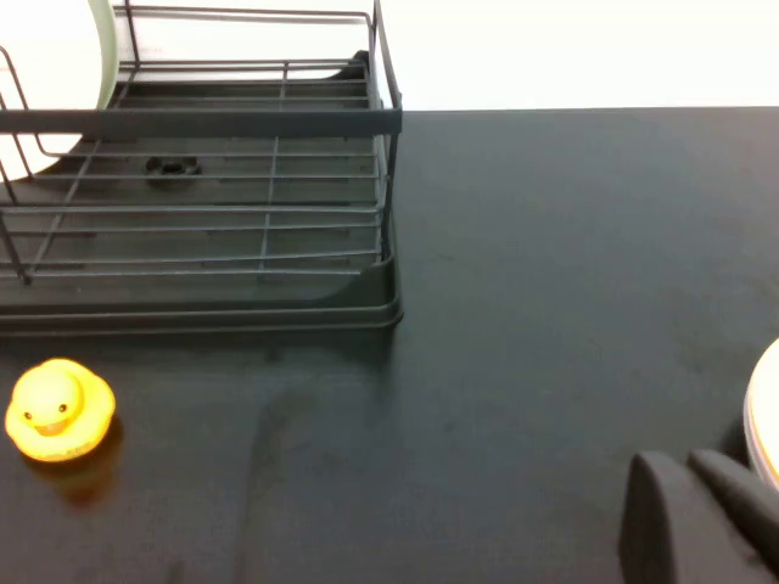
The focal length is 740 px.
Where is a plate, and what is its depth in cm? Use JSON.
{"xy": [61, 41], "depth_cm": 47.9}
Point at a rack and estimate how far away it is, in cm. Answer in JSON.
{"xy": [223, 201], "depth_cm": 51.7}
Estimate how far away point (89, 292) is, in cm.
42.8
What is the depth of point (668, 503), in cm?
9.7
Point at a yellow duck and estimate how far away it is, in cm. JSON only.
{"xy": [61, 410], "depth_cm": 34.8}
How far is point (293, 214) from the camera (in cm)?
50.6
